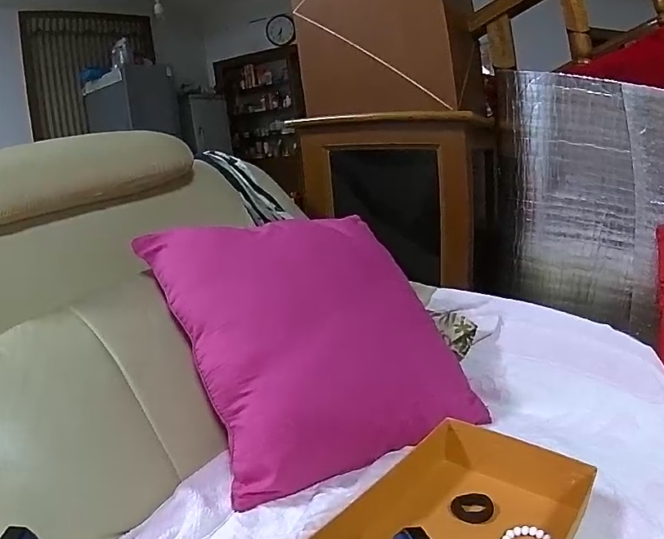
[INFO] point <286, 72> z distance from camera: 502 centimeters
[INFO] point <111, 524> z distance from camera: 45 centimeters
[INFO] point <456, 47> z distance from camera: 105 centimeters
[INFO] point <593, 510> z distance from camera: 47 centimeters
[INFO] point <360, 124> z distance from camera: 112 centimeters
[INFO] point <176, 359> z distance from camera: 59 centimeters
